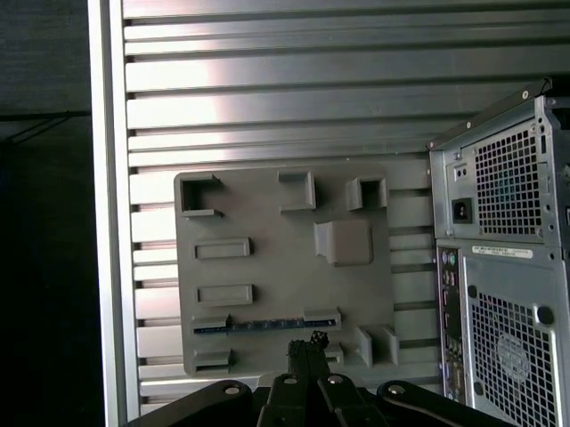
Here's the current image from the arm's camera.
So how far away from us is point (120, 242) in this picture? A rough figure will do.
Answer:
Around 37 cm.
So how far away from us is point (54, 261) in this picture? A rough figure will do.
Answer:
Around 118 cm.
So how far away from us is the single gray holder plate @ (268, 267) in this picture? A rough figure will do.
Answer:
Around 36 cm.
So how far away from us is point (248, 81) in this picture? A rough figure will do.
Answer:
Around 37 cm.
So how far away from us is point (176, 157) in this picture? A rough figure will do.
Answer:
Around 37 cm.
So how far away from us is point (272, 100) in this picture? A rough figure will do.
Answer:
Around 37 cm.
